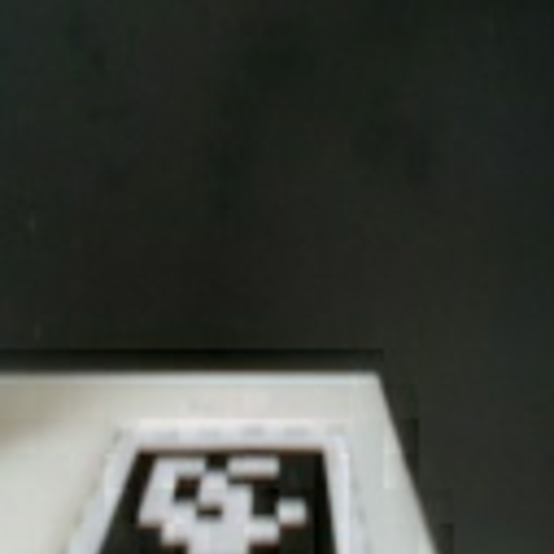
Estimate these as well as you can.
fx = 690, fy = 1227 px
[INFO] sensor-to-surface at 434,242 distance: 0.137 metres
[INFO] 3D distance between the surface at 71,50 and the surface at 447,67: 0.073 metres
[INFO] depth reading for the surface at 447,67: 0.133 metres
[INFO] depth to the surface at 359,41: 0.134 metres
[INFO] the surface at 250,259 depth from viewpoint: 0.140 metres
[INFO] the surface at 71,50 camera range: 0.137 metres
